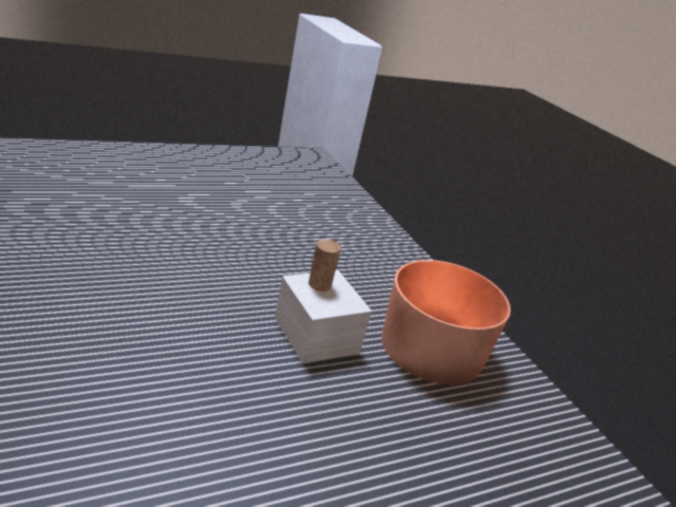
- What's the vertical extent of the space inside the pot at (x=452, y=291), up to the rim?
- approx. 0.070 m
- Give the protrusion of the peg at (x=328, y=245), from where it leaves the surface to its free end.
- approx. 0.045 m
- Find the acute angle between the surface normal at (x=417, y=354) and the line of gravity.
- approx. 86 degrees
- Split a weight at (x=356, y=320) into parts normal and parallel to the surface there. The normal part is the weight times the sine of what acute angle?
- approx. 0 degrees
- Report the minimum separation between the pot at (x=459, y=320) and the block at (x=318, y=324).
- approx. 0.026 m
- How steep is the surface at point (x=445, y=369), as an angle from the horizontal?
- approx. 86 degrees
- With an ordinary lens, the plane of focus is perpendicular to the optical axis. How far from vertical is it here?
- approx. 29 degrees
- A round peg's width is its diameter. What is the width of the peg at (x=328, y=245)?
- approx. 0.024 m
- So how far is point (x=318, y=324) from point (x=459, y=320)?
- approx. 0.194 m
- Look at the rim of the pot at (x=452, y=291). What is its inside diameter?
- approx. 0.114 m
